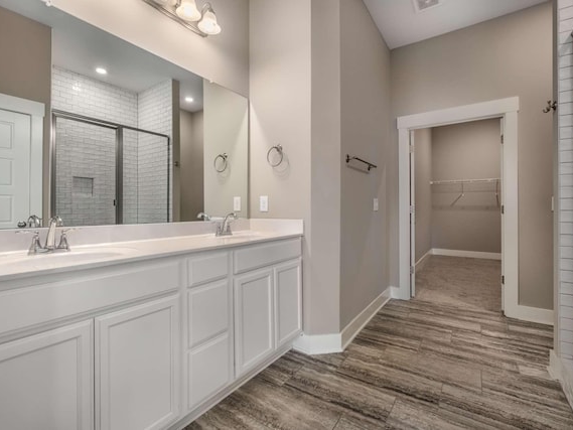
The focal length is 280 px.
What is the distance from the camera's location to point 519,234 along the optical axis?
9.01 ft

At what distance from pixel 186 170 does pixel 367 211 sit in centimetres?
165

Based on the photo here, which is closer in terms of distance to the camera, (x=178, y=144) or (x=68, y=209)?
(x=68, y=209)

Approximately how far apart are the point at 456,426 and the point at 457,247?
5309 mm

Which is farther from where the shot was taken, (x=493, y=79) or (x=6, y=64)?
(x=493, y=79)

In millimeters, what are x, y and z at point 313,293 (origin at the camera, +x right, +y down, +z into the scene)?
(201, 587, 2100)

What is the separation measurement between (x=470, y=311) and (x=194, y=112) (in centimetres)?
324

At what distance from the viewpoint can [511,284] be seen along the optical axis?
2.77 meters

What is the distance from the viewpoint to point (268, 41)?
2.30m

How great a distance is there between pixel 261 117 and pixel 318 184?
0.78 m

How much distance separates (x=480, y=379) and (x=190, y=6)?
3021mm

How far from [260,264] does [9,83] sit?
4.88 feet

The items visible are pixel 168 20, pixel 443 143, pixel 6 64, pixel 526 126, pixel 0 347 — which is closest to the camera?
pixel 0 347

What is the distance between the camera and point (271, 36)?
7.50 ft

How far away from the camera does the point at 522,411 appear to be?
4.94 ft

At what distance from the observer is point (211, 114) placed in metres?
2.15

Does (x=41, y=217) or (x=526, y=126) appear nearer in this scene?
(x=41, y=217)

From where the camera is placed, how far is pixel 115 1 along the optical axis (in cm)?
154

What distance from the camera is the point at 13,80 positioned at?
4.07 ft

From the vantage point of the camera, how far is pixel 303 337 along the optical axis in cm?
211

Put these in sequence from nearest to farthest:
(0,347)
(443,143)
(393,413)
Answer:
(0,347) < (393,413) < (443,143)

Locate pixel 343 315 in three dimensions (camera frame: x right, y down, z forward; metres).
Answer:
(0.45, 0.79, 2.21)

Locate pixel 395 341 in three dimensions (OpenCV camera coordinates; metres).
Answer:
(0.87, 1.02, 2.27)
